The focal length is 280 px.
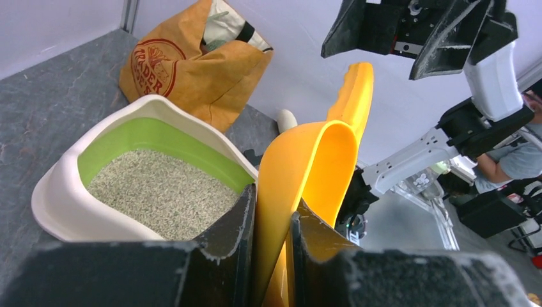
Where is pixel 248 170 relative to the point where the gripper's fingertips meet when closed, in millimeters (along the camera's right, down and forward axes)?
(-52, 13, 396)

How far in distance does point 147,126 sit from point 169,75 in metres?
0.110

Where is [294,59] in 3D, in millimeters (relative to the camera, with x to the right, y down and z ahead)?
(56, -282, 818)

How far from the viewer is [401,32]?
0.307 metres

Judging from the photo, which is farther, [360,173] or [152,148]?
[360,173]

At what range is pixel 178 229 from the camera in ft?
1.591

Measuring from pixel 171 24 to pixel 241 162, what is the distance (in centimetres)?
31.2

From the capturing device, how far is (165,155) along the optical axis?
580 millimetres

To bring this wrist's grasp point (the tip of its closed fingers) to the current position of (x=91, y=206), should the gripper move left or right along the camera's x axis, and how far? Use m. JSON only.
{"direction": "left", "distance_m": 0.216}

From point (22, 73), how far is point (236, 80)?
0.424 meters

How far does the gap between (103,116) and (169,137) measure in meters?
0.157

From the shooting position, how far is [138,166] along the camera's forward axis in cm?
53.5

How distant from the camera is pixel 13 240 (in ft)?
1.248

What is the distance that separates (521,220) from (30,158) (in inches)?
151.20

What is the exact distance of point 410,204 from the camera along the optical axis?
100.4cm

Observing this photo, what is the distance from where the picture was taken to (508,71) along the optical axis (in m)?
0.421

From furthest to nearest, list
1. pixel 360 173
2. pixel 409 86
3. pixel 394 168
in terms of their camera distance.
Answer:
pixel 409 86 → pixel 360 173 → pixel 394 168

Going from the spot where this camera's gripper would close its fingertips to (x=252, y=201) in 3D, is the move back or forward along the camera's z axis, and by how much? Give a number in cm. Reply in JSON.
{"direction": "back", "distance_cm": 3.5}

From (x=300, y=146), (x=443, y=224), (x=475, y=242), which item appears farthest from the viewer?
(x=475, y=242)

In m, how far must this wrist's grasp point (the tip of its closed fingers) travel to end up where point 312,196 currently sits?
0.031

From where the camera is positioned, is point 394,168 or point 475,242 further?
point 475,242

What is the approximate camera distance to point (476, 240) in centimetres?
292.2

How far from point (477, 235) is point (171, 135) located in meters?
3.557

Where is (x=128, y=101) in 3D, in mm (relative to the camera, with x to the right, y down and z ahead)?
(-343, -123, 639)

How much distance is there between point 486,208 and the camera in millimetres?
2796

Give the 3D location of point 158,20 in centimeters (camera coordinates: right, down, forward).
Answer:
(-34.3, -39.3, 80.7)

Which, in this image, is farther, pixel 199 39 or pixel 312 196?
pixel 199 39
